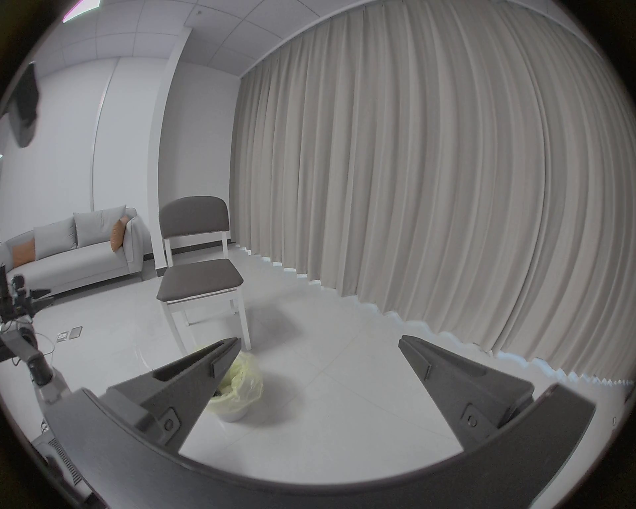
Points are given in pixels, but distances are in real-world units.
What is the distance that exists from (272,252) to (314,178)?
103.3 cm

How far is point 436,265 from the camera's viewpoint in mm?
972

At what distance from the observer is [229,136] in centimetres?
222.9

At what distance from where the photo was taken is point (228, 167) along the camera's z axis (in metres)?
2.385

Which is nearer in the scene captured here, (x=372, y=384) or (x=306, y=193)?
(x=372, y=384)

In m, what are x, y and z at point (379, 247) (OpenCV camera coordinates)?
(0.449, -0.057, 1.214)

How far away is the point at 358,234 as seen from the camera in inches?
52.23

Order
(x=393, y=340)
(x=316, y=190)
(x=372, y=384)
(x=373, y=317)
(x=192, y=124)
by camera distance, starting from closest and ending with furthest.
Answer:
(x=372, y=384), (x=393, y=340), (x=373, y=317), (x=316, y=190), (x=192, y=124)

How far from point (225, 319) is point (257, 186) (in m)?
1.630

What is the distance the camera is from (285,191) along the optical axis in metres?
1.707

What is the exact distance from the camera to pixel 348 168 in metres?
1.258

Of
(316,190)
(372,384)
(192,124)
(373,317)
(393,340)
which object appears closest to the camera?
(372,384)

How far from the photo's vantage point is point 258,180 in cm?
199.1

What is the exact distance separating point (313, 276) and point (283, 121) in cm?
170.5

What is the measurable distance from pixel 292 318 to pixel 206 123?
2908 millimetres

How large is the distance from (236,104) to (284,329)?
10.890 ft

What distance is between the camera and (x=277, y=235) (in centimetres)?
196.5

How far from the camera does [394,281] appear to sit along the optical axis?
3.804ft

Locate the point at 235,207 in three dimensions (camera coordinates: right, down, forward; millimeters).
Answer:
(-1291, -746, 2498)

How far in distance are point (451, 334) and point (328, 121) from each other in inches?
77.58

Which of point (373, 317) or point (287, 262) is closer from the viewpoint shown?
point (373, 317)

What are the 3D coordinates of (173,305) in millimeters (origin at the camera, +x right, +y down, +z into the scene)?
(-593, 208, 566)

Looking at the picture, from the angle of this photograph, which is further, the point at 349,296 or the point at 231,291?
the point at 349,296
